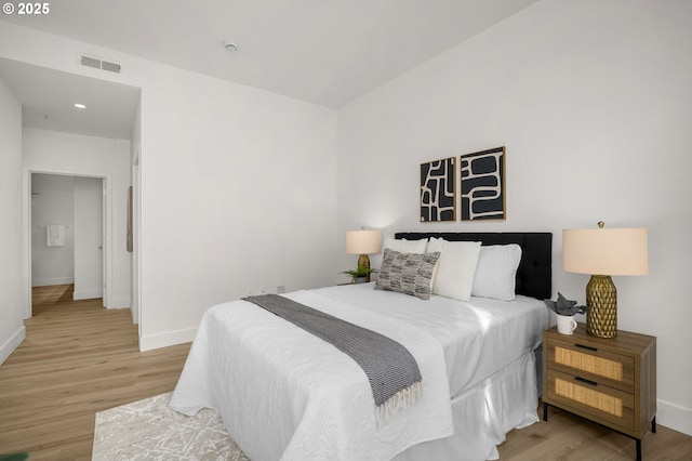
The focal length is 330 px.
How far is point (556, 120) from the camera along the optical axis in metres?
2.49

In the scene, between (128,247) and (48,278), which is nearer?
(128,247)

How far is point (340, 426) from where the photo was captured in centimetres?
122

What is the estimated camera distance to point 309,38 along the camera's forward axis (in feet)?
10.0

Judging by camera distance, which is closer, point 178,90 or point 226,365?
point 226,365

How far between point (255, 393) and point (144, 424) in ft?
3.58

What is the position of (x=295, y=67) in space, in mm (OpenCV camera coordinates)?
(-544, -1760, 3615)

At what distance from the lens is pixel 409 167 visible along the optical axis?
3.71 metres

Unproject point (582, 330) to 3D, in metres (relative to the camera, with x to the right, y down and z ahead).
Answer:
(1.49, 0.63, 2.11)

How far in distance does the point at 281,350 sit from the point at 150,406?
1.48 metres

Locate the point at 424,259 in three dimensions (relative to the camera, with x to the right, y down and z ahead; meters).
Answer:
(0.63, 0.23, 2.67)

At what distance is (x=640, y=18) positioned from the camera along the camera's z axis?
210 centimetres

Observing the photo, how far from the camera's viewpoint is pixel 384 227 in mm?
4051

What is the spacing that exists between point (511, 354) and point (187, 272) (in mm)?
3213

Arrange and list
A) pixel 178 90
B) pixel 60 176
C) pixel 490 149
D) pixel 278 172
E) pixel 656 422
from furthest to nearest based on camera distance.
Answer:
1. pixel 60 176
2. pixel 278 172
3. pixel 178 90
4. pixel 490 149
5. pixel 656 422

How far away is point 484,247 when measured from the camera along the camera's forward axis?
2654mm

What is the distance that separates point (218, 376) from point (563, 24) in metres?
3.40

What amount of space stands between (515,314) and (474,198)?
1198 millimetres

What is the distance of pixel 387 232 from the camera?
13.1 ft

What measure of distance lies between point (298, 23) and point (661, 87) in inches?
103

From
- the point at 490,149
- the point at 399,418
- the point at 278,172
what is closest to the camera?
the point at 399,418

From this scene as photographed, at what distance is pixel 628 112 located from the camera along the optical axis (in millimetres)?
2154

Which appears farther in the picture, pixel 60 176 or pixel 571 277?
pixel 60 176
